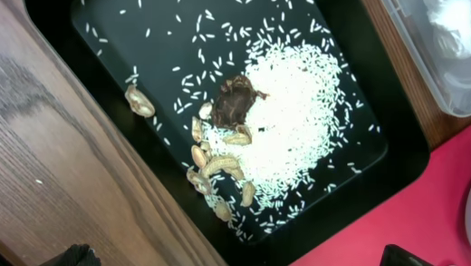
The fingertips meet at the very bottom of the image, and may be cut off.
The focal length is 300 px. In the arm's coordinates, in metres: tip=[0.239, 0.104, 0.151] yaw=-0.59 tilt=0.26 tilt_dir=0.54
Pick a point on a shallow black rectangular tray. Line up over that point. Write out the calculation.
Shallow black rectangular tray: pixel (85, 46)
Where the gripper would land: (217, 156)
Error right in the picture ~ -0.098 m
Error up in the picture ~ 0.085 m
Picture right, in the arm's axes = (cos(yaw), sin(yaw)) = (cos(-0.59), sin(-0.59)) = (0.831, -0.556)
Picture up, in the arm's axes = (-sin(yaw), cos(yaw)) = (0.556, 0.831)
Move = error right * picture right + error up * picture up = -0.098 * (0.831, -0.556) + 0.085 * (0.556, 0.831) = (-0.034, 0.125) m
Goal = tip + move = (0.239, 0.104) + (-0.034, 0.125) = (0.205, 0.229) m
Length of the move = sqrt((-0.034)**2 + 0.125**2) = 0.130 m
Lined up already (within 0.02 m)? 0.130 >= 0.02, so no
